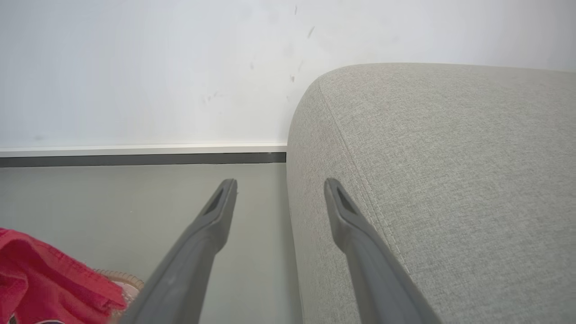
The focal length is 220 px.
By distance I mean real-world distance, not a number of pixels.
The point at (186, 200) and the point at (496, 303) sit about 0.576 meters from each other.
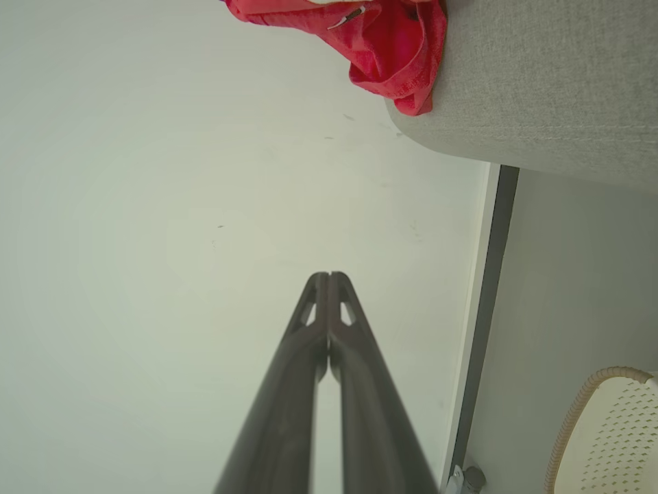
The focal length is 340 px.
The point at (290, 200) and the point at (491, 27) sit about 0.469 meters from each other.
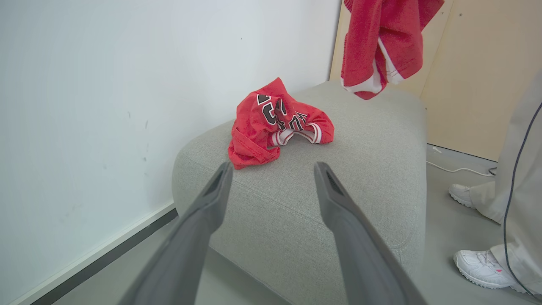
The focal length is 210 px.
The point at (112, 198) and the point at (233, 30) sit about 0.621 meters from each other.
